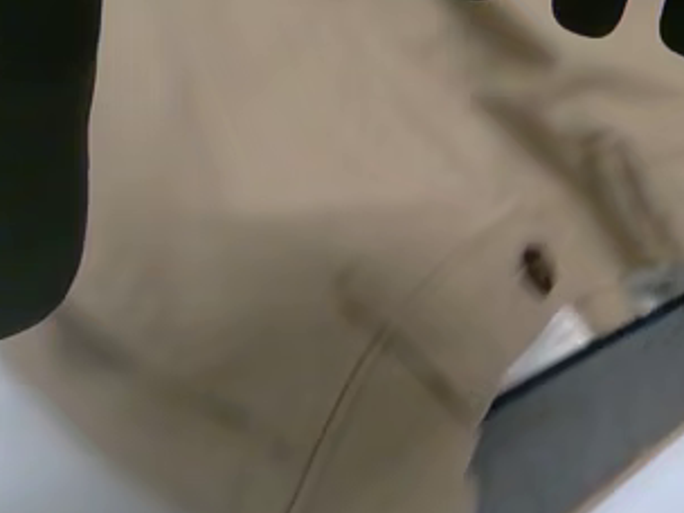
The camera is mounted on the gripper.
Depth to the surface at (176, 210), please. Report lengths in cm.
26.0 cm.
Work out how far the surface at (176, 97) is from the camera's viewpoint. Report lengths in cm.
28.5 cm.
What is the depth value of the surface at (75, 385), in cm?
21.8 cm.
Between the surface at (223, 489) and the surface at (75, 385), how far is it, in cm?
4.3 cm.
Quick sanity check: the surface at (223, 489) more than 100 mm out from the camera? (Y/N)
Y.
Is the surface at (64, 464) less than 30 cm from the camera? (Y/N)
Y.
